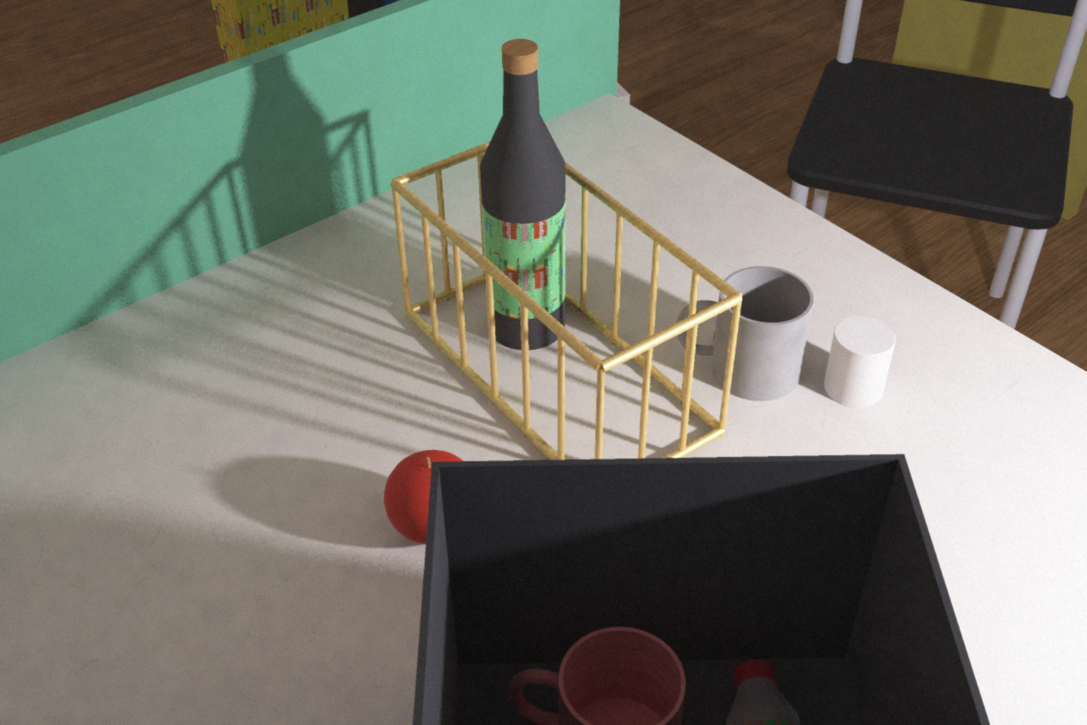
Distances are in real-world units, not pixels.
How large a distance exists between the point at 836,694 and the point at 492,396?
0.404m

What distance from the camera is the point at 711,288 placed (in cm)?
125.2

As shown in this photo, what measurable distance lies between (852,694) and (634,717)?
162 millimetres

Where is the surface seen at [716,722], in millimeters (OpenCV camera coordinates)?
(124, 259, 882)

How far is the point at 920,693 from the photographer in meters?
0.738

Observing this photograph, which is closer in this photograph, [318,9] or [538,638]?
[538,638]

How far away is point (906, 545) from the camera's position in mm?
761

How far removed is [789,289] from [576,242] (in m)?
0.271

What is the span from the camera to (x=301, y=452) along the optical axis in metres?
1.087

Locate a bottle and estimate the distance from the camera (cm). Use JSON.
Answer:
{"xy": [524, 204], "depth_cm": 106.9}

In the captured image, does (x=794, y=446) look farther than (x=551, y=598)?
Yes

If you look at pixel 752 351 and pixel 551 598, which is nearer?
pixel 551 598

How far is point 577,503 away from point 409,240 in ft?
1.929

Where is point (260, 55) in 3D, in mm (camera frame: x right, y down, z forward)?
(-277, -300, 1199)

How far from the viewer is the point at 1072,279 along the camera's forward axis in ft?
8.311

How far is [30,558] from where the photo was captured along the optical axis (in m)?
1.002

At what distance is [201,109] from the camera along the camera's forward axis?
3.857 ft

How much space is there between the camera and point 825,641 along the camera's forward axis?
2.975ft
